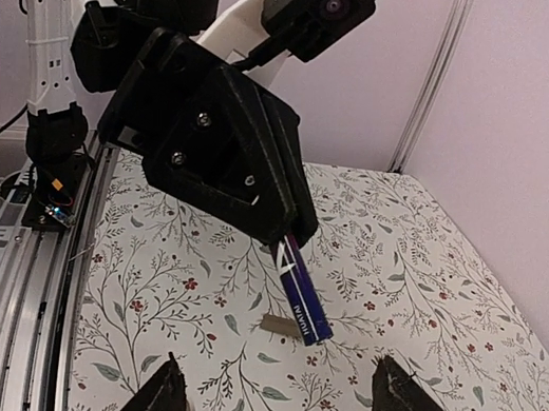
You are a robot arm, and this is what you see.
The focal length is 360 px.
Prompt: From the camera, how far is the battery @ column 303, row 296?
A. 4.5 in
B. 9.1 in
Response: A

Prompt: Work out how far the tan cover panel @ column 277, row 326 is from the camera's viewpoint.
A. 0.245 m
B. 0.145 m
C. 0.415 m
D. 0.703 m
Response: C

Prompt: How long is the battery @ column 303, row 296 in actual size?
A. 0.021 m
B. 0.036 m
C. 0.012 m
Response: B

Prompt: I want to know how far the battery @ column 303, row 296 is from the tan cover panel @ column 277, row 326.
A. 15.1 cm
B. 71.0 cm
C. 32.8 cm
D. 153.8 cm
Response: C

